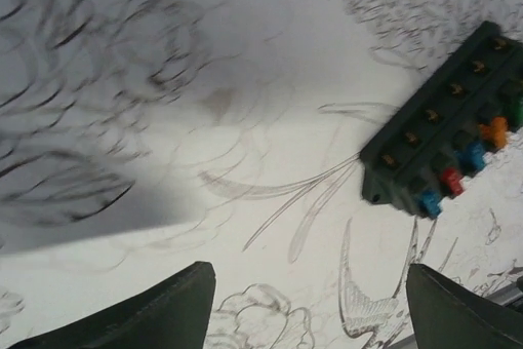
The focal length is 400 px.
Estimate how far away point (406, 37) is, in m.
0.17
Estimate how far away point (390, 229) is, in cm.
25.1
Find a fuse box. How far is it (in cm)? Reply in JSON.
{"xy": [479, 98], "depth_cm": 18.8}
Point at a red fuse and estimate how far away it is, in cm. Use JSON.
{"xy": [451, 179], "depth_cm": 19.2}
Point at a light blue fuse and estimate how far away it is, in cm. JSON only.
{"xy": [429, 199], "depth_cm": 19.2}
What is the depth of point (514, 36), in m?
0.22
